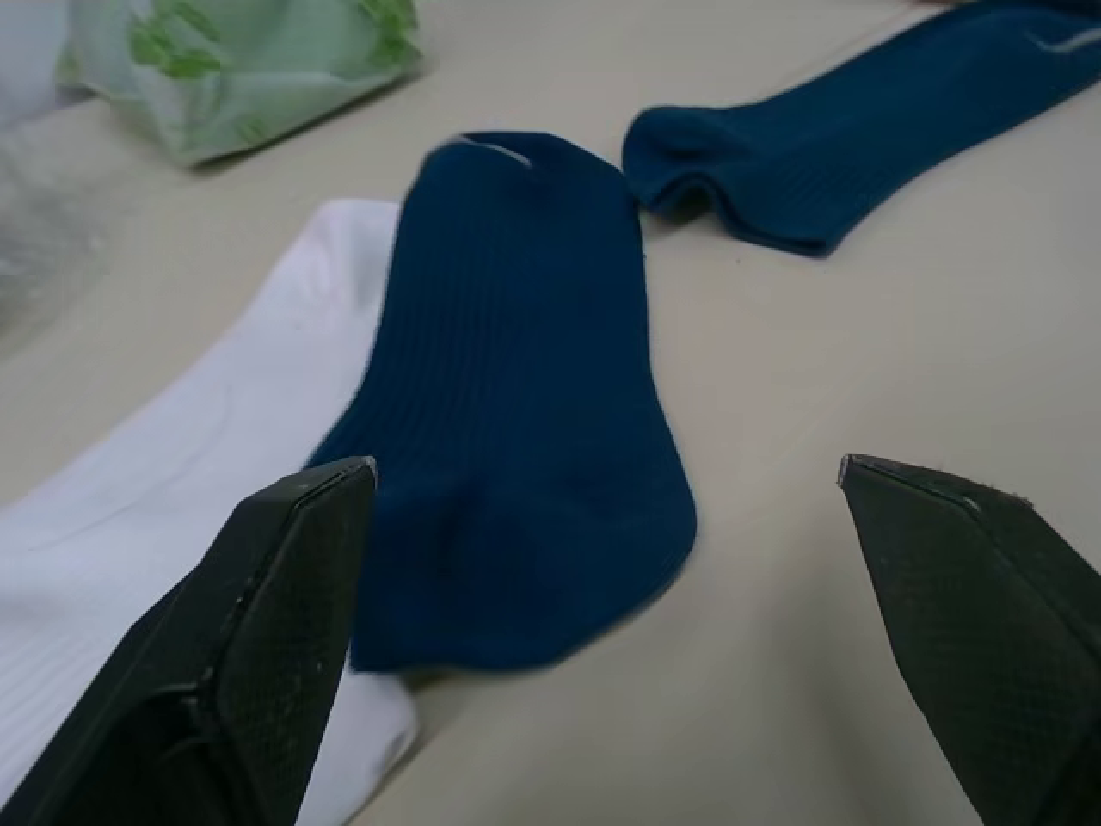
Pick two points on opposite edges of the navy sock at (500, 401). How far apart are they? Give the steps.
Physical size: about 8.4 cm
Opposite edges: (329, 435), (650, 372)
Apparent size = sqrt((650 - 329)^2 + (435 - 372)^2) = 327 px
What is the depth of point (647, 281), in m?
0.21
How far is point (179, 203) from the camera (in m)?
0.34
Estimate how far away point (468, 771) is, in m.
0.12
